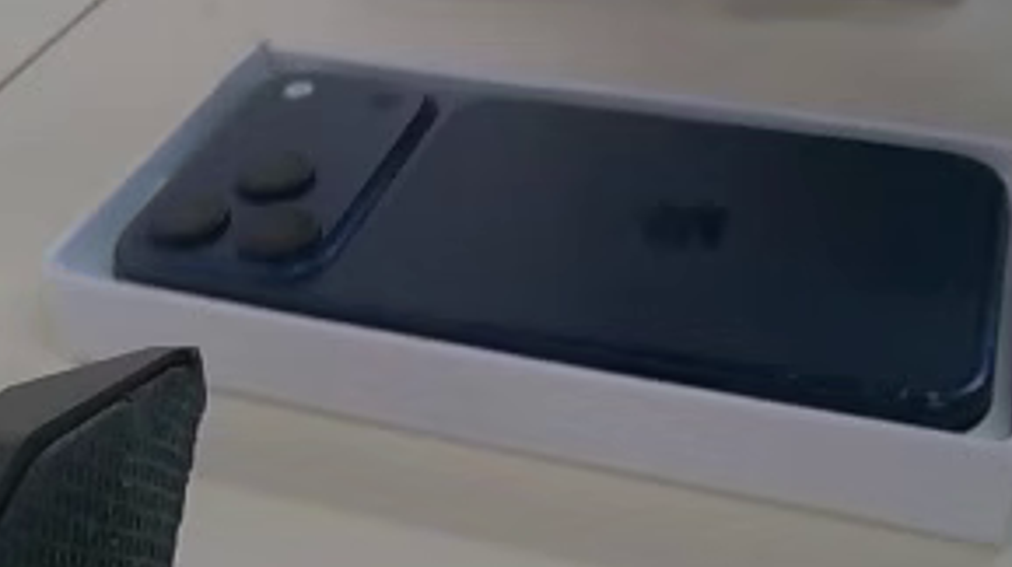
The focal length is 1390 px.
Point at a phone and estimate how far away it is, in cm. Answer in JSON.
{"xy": [814, 271], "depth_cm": 24.1}
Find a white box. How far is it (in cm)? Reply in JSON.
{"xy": [877, 470], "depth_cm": 21.1}
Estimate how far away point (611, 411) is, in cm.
22.1
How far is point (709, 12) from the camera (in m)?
0.36
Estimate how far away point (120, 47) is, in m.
0.37
